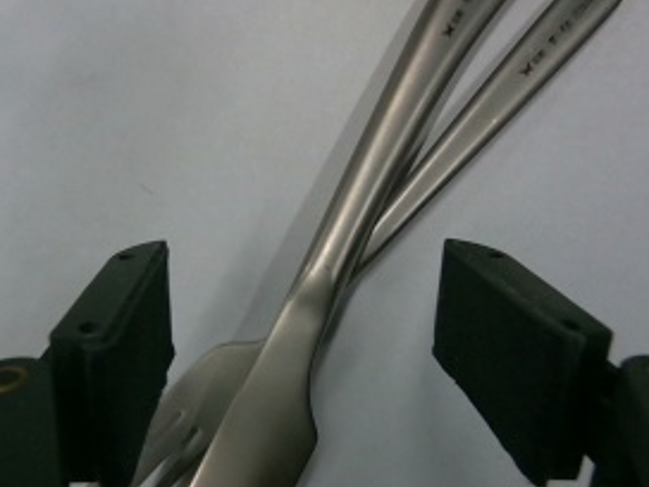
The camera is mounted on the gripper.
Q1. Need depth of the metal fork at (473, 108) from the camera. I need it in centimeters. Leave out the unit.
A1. 13.7

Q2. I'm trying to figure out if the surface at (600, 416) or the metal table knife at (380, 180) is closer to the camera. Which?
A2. surface at (600, 416)

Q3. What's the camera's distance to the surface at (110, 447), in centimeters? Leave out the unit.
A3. 6.7

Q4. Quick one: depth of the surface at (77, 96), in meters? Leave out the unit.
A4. 0.133

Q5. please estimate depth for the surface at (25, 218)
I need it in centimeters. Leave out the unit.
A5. 13.0

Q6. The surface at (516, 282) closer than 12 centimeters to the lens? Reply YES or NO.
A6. YES

